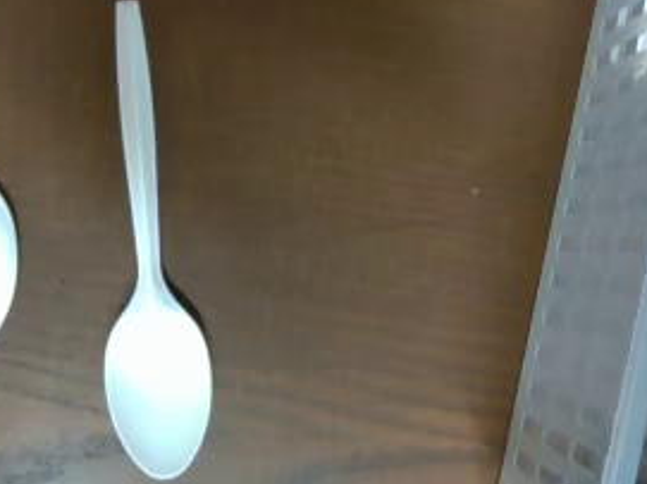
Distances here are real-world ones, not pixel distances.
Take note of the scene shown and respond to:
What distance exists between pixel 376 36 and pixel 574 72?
0.079 meters

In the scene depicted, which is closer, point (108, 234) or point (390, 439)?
point (108, 234)

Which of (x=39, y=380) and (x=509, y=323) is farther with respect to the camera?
(x=509, y=323)

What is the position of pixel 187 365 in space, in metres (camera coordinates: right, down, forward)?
(-0.050, 0.045, 0.277)

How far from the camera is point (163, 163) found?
27.8 cm

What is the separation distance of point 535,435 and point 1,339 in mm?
194

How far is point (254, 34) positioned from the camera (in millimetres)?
284

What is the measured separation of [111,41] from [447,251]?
0.480 ft

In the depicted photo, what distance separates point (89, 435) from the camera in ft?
0.896

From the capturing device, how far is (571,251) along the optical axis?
0.942 feet

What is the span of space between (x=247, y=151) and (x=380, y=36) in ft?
0.216

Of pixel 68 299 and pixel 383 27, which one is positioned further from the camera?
pixel 383 27

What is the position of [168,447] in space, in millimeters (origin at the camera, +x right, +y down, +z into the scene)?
(-57, 75, 277)

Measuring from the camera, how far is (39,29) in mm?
268

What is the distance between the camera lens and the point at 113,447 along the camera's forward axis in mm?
275

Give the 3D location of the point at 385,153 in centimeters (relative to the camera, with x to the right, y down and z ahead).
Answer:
(2.2, -3.3, 29.5)

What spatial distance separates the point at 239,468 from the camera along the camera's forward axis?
284mm

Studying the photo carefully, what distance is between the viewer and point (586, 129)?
11.76 inches

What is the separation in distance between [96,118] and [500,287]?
0.164 m

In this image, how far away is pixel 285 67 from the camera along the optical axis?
287mm

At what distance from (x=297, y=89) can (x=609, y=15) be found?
119mm
